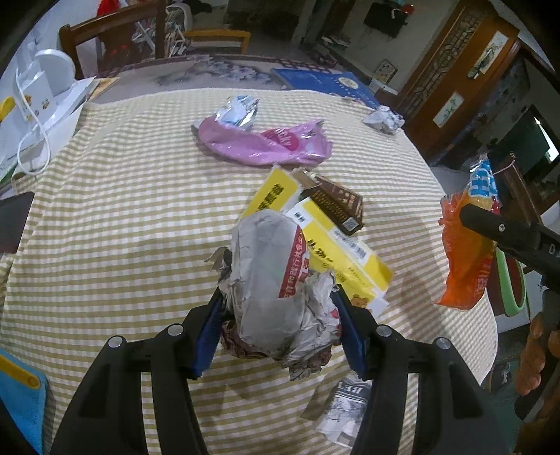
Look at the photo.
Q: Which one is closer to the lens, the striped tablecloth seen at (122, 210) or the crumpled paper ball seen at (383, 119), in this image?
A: the striped tablecloth
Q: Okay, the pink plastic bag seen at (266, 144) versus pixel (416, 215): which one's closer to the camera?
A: the pink plastic bag seen at (266, 144)
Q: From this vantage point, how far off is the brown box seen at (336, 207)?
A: ~0.205 m
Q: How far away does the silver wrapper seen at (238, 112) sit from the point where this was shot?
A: ~0.225 m
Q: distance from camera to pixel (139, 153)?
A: ~0.202 m
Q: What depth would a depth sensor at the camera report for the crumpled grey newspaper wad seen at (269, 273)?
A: ~0.090 m
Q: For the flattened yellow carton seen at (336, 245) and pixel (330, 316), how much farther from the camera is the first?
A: ~0.087 m
